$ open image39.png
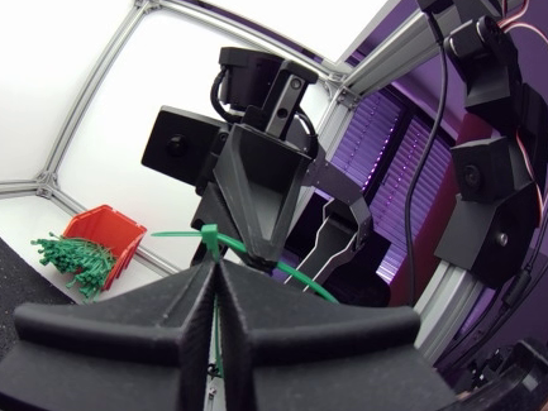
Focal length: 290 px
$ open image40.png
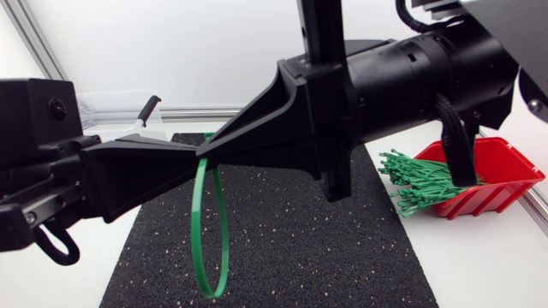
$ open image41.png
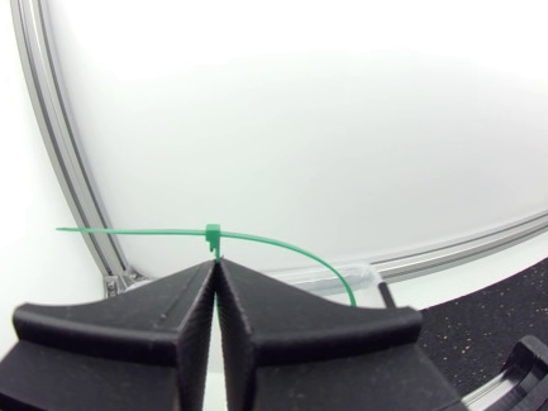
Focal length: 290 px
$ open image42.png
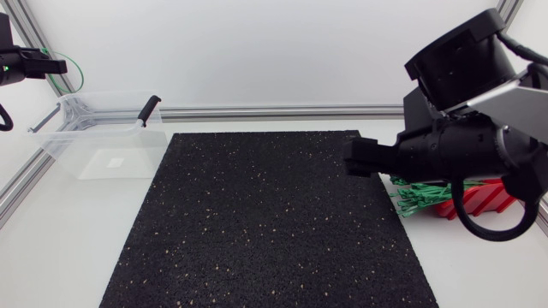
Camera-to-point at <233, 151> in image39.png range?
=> 15 centimetres
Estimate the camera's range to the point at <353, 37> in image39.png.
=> 58 centimetres
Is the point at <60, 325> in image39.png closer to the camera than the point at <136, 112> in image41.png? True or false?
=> True
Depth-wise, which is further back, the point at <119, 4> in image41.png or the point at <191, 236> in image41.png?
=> The point at <191, 236> in image41.png
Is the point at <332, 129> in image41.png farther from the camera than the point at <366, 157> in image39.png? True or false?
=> False
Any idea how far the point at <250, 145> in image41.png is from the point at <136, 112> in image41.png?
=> 17 centimetres
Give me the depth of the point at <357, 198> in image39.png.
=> 47 centimetres
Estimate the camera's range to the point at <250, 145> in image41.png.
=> 39 centimetres
